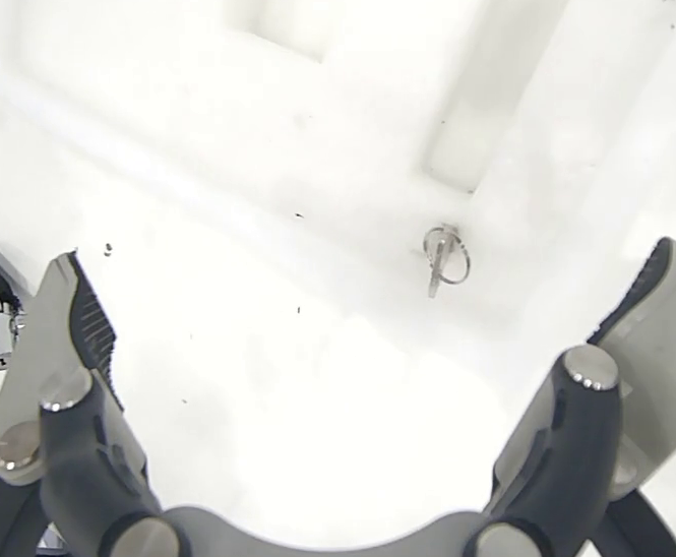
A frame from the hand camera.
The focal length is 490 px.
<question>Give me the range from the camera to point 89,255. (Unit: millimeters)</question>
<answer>309 mm</answer>
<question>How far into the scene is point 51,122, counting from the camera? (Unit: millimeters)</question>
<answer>237 mm</answer>
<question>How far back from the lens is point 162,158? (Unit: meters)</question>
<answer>0.21 m</answer>
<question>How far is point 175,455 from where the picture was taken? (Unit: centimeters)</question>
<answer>34 cm</answer>
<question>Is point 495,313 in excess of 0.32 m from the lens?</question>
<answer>No</answer>
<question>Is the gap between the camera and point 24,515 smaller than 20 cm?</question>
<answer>Yes</answer>
